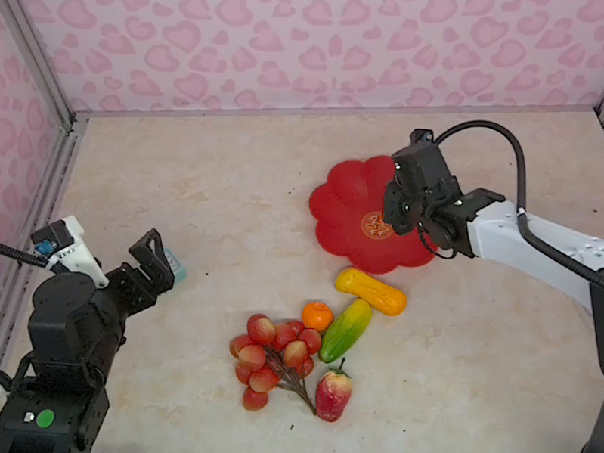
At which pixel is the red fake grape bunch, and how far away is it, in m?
(275, 354), 0.856 m
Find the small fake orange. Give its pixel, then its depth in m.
(317, 315), 0.891 m
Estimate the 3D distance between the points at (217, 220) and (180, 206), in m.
0.081
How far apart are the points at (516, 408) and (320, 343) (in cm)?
30.7
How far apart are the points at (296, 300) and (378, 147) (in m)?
0.393
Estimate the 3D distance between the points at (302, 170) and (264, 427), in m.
0.483
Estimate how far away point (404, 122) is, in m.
1.227
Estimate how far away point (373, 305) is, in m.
0.917
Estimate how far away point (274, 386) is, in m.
0.822
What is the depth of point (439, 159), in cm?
74.3
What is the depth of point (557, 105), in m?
1.264
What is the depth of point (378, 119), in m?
1.228
